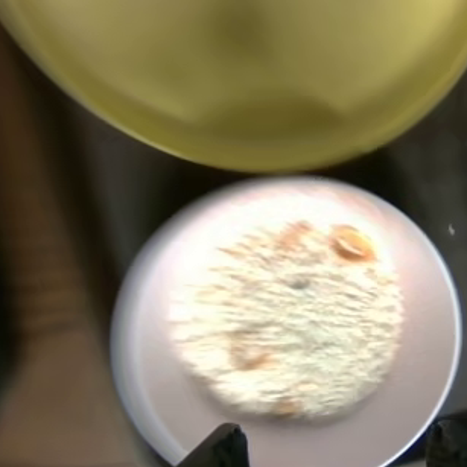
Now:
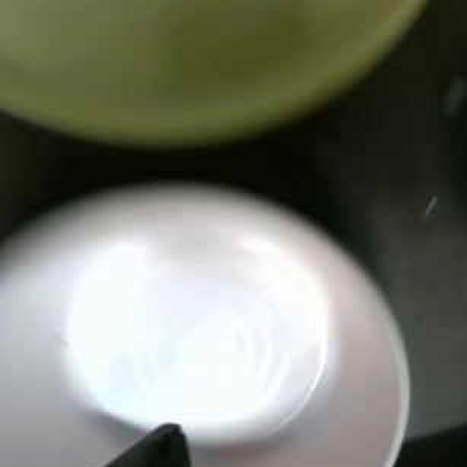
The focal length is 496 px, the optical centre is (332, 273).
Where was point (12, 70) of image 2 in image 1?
[151, 118]
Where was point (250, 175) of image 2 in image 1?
hidden
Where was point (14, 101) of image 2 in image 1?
[156, 142]
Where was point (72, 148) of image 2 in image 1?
[184, 176]
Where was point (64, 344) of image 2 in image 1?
[177, 327]
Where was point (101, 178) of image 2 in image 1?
[204, 200]
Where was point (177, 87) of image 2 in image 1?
[269, 134]
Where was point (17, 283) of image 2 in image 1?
[162, 278]
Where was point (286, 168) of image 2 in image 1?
hidden
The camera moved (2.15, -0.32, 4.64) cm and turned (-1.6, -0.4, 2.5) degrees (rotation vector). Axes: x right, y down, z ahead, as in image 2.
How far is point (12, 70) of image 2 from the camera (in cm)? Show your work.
In image 1: (151, 118)
Lens distortion: small
Corrected for the turn = (151, 118) rotated by (1.6, 0.4, -2.5) degrees = (146, 111)
Parallax in x = 146 - 12 = 134 px
Pixels from centre = 146 - 332 = -186 px
Depth = (focal length * move right - pixels from centre * move ahead) / parallax = (496 * 2.15 - (-186) * 4.64) / 134 = (1066.4 - (-863.04)) / 134 = 1929.44 / 134 = 14.4 cm
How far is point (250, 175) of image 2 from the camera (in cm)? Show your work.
In image 1: hidden, so can't triangulate
Depth: about 16.8 cm
